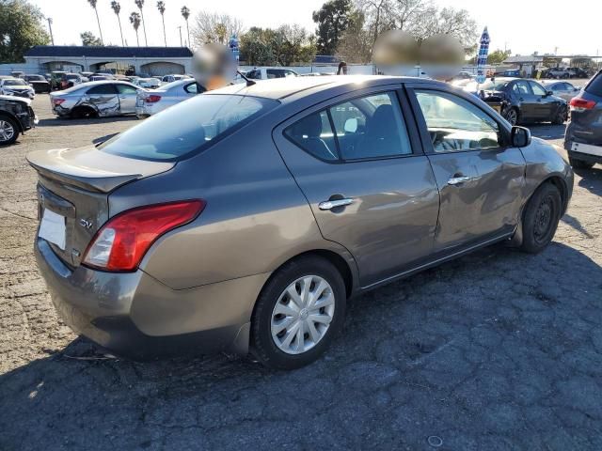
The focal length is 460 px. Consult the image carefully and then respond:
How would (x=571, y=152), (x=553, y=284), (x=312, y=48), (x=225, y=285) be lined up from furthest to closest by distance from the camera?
1. (x=312, y=48)
2. (x=571, y=152)
3. (x=553, y=284)
4. (x=225, y=285)

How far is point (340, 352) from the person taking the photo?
2.91 meters

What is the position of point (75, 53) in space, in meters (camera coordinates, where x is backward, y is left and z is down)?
(-63.12, 30.95, -23.71)

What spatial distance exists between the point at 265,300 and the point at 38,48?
73646mm

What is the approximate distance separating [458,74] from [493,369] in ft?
35.2

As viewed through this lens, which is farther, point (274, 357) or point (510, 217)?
point (510, 217)

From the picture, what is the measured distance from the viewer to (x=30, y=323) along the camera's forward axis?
320 centimetres

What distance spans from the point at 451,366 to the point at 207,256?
163 cm

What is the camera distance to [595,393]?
2.54 meters

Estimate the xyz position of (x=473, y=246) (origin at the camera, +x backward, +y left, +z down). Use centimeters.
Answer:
(-370, -139, 17)

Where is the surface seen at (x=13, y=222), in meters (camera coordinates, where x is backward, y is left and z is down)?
(-5.28, 3.30, -0.04)

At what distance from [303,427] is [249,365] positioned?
609mm

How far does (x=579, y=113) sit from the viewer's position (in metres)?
7.18

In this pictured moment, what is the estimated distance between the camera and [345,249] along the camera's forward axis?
8.92 ft

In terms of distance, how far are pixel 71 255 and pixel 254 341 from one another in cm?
104

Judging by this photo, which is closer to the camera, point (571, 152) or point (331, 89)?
point (331, 89)

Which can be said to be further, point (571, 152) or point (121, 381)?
point (571, 152)

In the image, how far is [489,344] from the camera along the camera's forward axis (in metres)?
2.98

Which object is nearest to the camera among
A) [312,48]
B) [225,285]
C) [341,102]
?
[225,285]

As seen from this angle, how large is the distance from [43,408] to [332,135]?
2.18m

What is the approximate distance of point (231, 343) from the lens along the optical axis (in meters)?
2.40

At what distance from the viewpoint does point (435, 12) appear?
22547 millimetres

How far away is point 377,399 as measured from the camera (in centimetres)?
248
